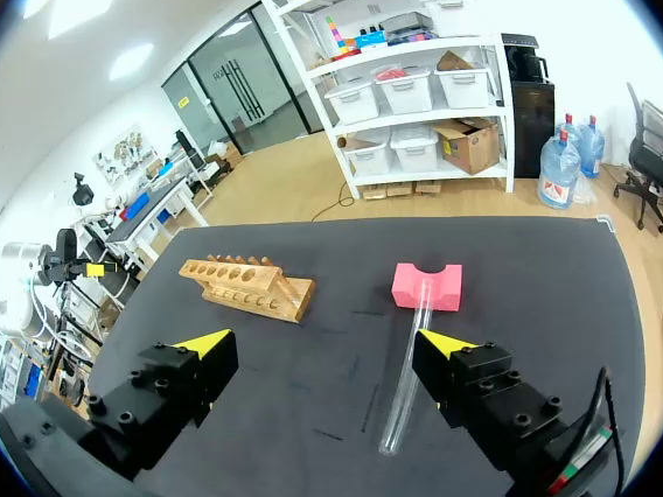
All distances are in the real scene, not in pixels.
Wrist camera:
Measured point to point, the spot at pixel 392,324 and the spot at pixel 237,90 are 422.3 centimetres apart.
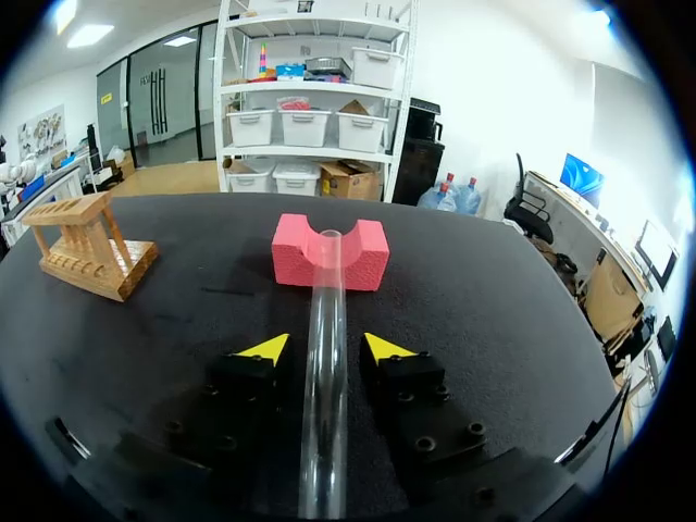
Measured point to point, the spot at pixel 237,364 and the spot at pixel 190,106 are 379.9 centimetres apart.
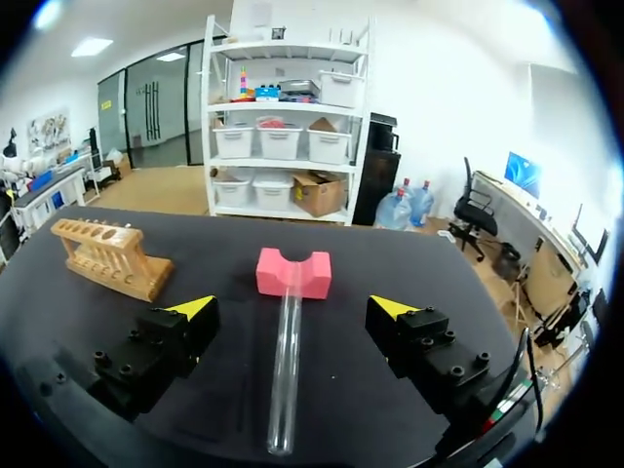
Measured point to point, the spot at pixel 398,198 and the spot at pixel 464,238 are 93.1 centimetres apart.
